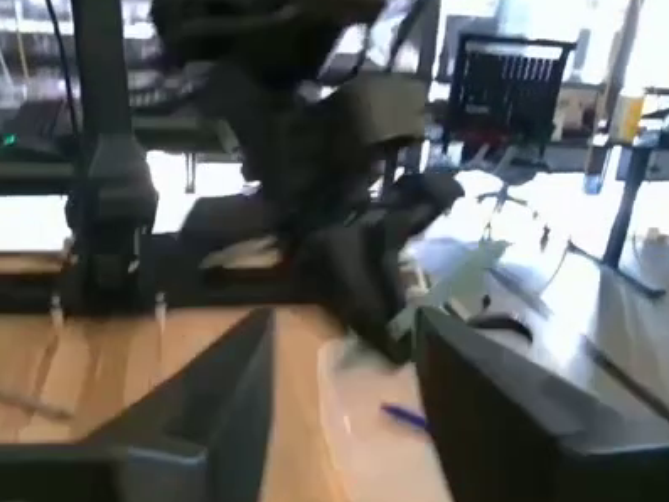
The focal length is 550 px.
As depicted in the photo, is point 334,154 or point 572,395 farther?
point 334,154

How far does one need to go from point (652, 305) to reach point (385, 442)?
2740 millimetres

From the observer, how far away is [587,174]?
12.125 feet

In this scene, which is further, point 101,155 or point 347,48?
point 101,155

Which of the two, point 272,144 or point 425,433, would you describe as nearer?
point 272,144

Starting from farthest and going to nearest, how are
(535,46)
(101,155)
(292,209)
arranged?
1. (535,46)
2. (101,155)
3. (292,209)

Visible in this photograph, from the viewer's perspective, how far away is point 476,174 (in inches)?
140.79

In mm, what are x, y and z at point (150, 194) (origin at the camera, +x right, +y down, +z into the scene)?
(-194, -60, 565)

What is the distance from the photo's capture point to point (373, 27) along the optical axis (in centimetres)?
31.9

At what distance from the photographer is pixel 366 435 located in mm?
443

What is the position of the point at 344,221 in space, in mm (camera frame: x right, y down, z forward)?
(5, -17, 316)

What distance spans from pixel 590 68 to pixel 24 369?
4357 mm

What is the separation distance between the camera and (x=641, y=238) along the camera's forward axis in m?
3.554

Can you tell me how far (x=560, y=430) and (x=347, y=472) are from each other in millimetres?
372

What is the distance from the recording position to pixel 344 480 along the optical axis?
398 mm

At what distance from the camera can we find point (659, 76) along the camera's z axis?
4.159 metres

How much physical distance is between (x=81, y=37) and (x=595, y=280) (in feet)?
9.723

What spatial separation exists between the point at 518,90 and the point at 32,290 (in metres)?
2.110

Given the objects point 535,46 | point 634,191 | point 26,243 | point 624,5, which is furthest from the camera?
point 624,5

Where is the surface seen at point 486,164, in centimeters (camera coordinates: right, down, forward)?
(97.0, -56.2, 357.6)

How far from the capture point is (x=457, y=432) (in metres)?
0.086

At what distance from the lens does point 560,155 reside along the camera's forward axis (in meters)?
3.609

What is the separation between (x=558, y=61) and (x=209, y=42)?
87.44 inches
